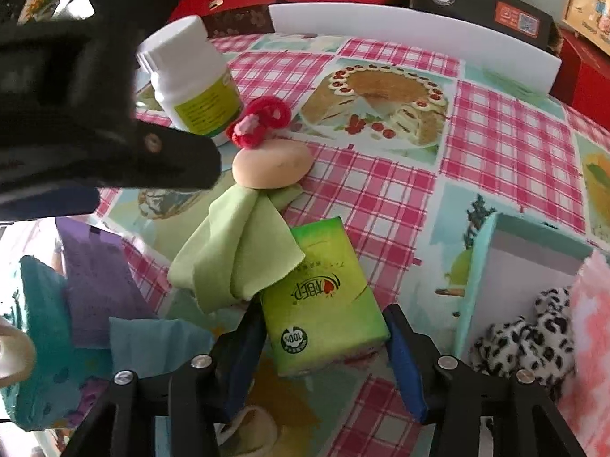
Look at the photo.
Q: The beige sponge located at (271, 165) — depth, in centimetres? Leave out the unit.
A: 15.3
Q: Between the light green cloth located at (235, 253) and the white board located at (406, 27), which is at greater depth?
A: white board
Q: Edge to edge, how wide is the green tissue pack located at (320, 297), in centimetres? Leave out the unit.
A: 4.5
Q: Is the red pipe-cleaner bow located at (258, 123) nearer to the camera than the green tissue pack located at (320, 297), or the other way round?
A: green tissue pack
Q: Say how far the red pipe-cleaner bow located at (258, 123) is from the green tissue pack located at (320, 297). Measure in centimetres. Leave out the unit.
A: 11.9
